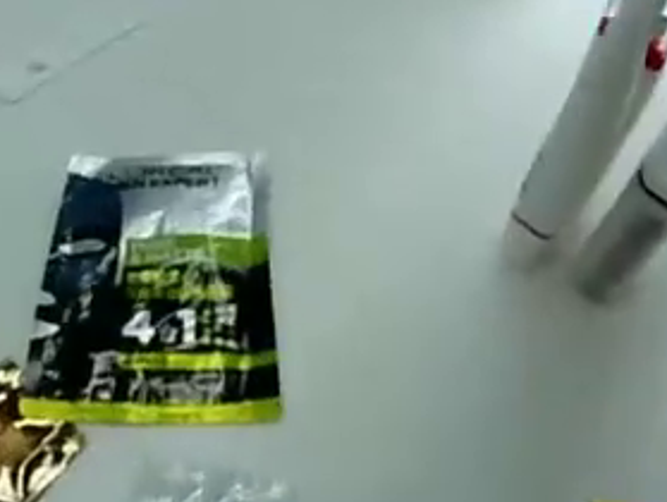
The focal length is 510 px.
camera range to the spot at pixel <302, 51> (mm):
376
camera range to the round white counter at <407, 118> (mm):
336
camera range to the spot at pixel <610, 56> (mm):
159
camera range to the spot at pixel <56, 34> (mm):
379
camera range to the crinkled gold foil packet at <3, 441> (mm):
176
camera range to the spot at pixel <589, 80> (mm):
175
